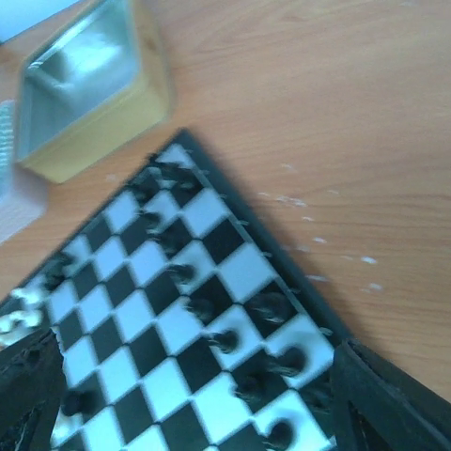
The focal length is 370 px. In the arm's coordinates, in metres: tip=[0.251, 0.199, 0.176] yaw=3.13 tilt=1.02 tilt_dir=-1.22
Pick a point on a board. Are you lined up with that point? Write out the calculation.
Board: pixel (135, 321)
Spot straight below the gripper: (340, 374)
Offset right in the picture ≈ -0.146 m
Offset up in the picture ≈ 0.043 m
Picture right, in the arm's axes = (cos(yaw), sin(yaw)) = (cos(3.13), sin(3.13)) = (-1.000, 0.012)
Picture up, in the arm's axes = (-sin(yaw), cos(yaw)) = (-0.012, -1.000)
Move = offset right × picture right + offset up × picture up = -0.146 × (-1.000, 0.012) + 0.043 × (-0.012, -1.000) = (0.145, -0.045) m
New position = tip + move = (0.251, 0.199) + (0.145, -0.045) = (0.396, 0.154) m
Length of the move = √(0.145² + (-0.045)²) = 0.152 m
Lined up (within 0.02 m)? 0.152 ≥ 0.02, so no
